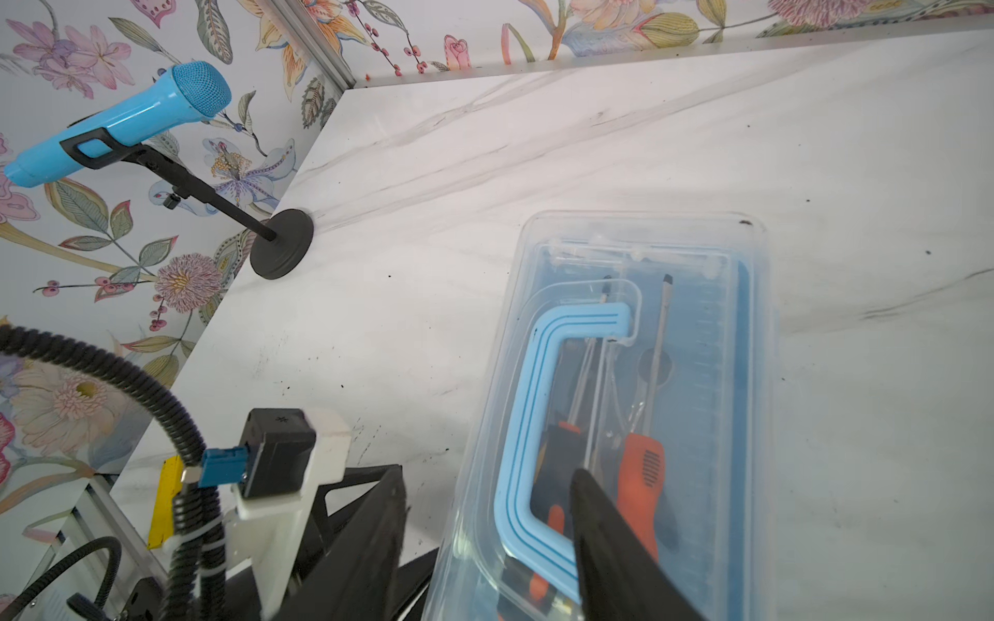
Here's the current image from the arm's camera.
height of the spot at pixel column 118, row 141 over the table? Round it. Approximately 0.21 m.
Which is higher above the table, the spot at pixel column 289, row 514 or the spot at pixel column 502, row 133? The spot at pixel column 289, row 514.
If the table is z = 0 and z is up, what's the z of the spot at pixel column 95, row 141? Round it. Approximately 0.22 m.
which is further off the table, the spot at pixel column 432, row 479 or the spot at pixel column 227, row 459 The spot at pixel column 227, row 459.
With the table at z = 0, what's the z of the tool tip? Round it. Approximately 0.22 m.
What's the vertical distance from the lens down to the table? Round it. Approximately 0.31 m.
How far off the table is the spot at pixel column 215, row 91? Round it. Approximately 0.20 m.
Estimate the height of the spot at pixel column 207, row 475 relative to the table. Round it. Approximately 0.20 m.
